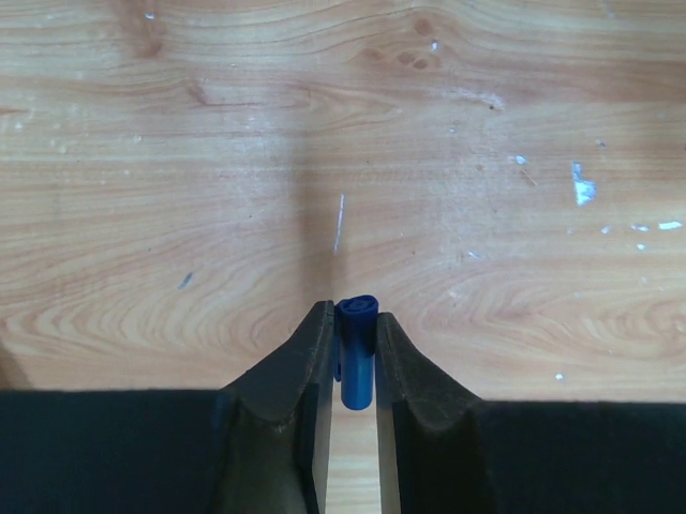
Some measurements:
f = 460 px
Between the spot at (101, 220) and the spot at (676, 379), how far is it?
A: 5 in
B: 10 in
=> B
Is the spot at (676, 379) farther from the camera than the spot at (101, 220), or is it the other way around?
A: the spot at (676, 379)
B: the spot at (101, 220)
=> A
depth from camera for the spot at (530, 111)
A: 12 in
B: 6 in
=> B
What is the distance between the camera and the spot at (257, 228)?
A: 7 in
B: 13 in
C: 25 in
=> A
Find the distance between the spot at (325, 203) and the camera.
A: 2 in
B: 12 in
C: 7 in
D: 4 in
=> C
